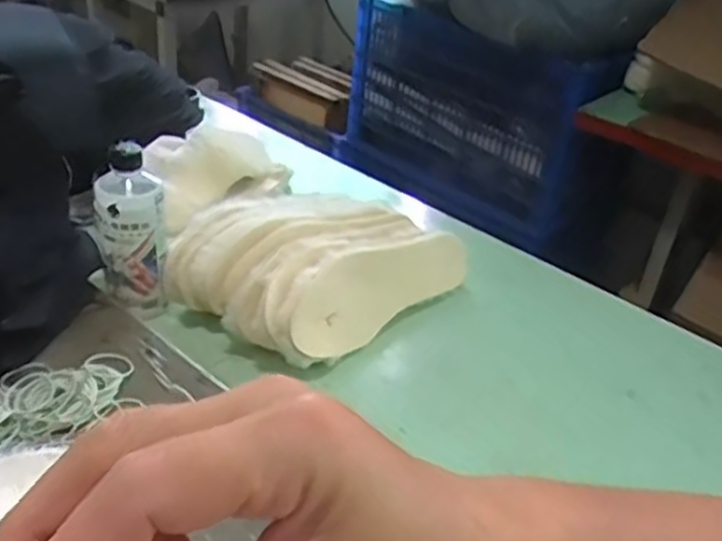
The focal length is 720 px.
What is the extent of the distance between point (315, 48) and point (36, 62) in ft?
5.83

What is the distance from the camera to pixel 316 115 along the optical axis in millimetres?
2012

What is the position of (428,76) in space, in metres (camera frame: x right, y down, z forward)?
(0.160, -0.457, 1.710)

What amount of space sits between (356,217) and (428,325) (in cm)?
15.5

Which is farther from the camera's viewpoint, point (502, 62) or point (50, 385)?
point (502, 62)

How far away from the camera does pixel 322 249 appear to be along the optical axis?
78.5cm

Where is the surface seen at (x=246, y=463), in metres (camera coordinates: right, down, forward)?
(-0.026, 0.045, 0.168)

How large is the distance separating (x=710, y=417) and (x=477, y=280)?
0.29 meters

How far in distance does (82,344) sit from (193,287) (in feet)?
0.42

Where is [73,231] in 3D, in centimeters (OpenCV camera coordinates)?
(-31.0, -4.2, 78.0)

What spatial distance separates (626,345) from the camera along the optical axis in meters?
0.83

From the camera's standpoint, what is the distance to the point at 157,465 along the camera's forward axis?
0.17m

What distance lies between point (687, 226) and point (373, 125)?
2.665 feet

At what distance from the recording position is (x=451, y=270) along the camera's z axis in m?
0.88

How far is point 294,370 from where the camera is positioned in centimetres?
73.1

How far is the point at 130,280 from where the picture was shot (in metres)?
0.75

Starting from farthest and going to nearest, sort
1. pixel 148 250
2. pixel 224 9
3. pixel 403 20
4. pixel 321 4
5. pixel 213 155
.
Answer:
pixel 224 9 → pixel 321 4 → pixel 403 20 → pixel 213 155 → pixel 148 250

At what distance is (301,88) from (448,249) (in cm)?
122.4

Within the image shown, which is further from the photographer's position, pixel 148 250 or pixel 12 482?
pixel 148 250

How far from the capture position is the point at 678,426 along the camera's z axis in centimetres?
74.6

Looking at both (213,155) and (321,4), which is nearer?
(213,155)

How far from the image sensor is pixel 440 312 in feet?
2.73

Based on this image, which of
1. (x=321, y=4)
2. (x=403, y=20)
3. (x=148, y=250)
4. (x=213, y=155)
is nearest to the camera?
(x=148, y=250)
